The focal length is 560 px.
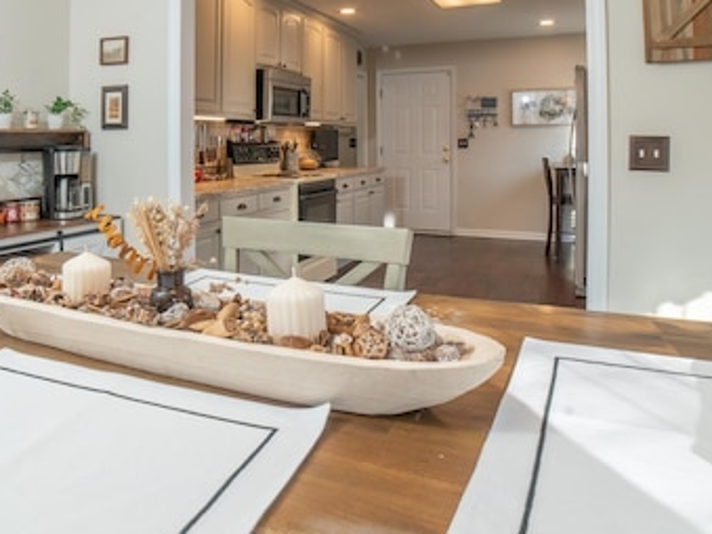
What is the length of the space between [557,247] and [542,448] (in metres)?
5.69

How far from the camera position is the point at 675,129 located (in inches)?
77.4

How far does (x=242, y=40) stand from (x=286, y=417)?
3751 mm

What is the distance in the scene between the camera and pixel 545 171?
6167 mm

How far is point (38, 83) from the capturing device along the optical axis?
2908 millimetres

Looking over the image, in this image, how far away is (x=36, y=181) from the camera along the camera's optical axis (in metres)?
3.04

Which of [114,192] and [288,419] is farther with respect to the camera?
[114,192]

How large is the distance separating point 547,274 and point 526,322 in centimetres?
402

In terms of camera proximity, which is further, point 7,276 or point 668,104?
point 668,104

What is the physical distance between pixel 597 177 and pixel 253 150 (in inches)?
120

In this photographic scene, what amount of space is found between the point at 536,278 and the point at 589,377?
409 centimetres

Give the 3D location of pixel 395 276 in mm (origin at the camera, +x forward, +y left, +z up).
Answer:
(1562, -108, -18)

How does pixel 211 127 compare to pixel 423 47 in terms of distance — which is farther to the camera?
pixel 423 47

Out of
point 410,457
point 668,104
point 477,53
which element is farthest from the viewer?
point 477,53

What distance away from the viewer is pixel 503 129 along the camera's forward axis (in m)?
6.63

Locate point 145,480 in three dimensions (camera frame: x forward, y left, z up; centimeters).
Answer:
(62, 23, -22)

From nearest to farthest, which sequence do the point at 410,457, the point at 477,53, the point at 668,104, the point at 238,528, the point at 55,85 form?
the point at 238,528 < the point at 410,457 < the point at 668,104 < the point at 55,85 < the point at 477,53

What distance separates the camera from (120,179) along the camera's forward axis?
301 cm

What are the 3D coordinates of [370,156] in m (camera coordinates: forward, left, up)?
(7.10, -0.18, 1.45)

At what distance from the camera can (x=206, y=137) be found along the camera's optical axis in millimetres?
4228

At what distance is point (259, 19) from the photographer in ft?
13.6

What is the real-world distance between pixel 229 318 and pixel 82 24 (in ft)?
9.47

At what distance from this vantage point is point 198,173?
4.10 metres
